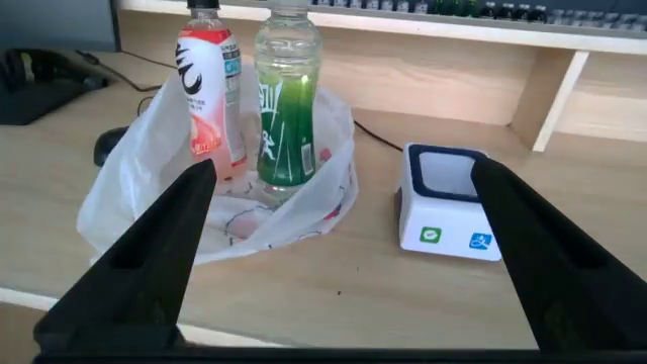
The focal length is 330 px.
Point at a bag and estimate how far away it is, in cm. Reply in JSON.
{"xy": [250, 236], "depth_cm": 32.9}
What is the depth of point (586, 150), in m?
0.572
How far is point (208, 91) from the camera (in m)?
0.350
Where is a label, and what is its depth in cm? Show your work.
Position in the image: (207, 52)
Opposite edges: (206, 30), (213, 150)
Size in the image = sqrt((213 - 206)^2 + (150 - 30)^2) = 120 px
Actual size ≈ 13.0 cm
Distance from the camera = focal length * actual size / size in the image = 330 * 13.0 / 120 = 35.8 cm
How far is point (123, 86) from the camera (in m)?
0.693
